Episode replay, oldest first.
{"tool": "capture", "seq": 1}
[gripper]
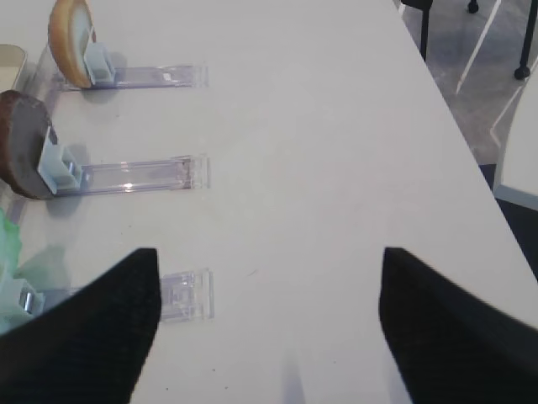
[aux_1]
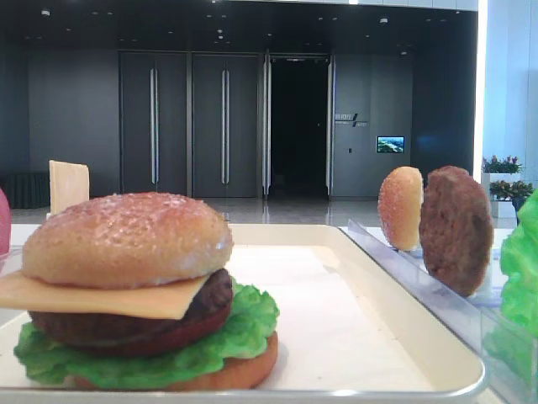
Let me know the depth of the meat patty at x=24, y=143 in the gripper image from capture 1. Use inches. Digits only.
13.1
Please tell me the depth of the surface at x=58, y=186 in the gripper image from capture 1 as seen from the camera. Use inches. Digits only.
14.7
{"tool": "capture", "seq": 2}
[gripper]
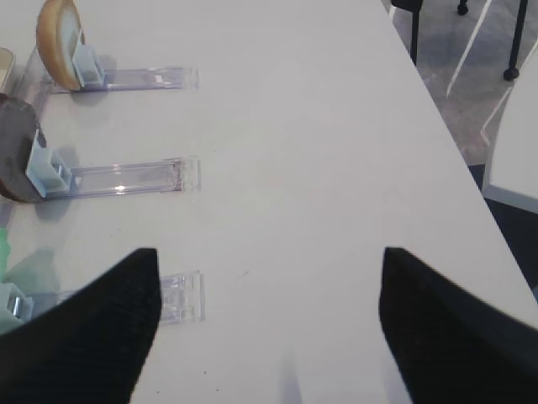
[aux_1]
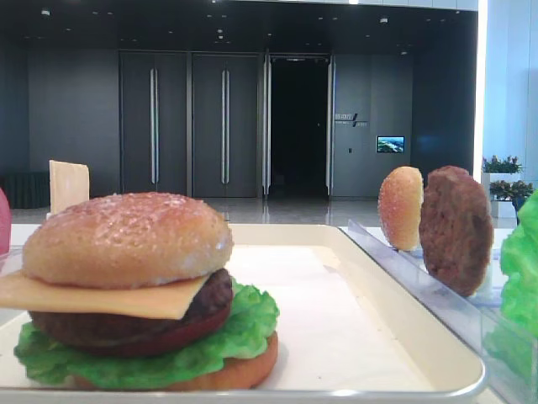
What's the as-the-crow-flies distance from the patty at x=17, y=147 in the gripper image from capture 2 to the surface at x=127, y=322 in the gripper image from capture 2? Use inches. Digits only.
11.8
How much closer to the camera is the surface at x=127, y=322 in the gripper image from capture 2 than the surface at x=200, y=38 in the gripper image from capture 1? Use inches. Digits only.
17.1
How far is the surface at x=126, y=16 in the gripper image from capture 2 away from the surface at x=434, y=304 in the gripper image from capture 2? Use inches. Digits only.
23.1
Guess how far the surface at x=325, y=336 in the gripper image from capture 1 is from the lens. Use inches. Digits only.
12.2
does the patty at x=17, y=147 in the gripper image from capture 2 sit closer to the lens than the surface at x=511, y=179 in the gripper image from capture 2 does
Yes.
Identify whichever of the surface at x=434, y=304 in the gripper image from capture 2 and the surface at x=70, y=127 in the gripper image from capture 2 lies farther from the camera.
surface at x=70, y=127 in the gripper image from capture 2
